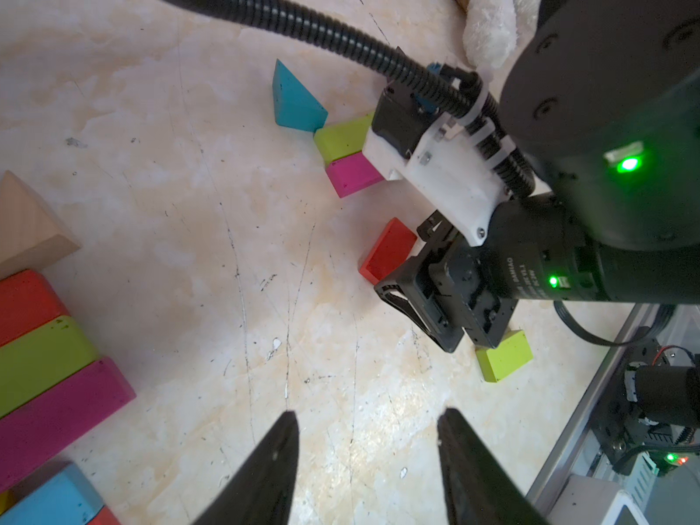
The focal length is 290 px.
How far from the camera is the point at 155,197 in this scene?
0.722 feet

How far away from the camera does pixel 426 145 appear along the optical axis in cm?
15.3

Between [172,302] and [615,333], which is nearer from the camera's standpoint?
[172,302]

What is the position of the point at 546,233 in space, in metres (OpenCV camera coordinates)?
(0.096, -0.013, 0.137)

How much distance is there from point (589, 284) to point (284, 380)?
197 millimetres

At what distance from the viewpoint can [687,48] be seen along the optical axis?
0.192 feet

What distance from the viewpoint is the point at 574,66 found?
3.13 inches

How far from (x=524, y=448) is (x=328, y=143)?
0.336 m

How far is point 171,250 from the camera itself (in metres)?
0.216

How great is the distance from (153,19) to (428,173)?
0.263 meters

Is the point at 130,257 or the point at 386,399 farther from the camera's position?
the point at 386,399

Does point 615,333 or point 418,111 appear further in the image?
point 615,333

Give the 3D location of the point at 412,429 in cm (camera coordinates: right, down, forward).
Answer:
(5.4, 13.3, 24.9)

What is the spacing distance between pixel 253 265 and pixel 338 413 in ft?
0.412

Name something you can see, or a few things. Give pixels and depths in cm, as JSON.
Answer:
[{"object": "tan wedge", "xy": [18, 232], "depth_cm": 16.6}]

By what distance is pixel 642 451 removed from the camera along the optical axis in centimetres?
31.8

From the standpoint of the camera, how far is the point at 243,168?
249 mm

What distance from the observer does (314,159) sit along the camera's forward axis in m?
0.275
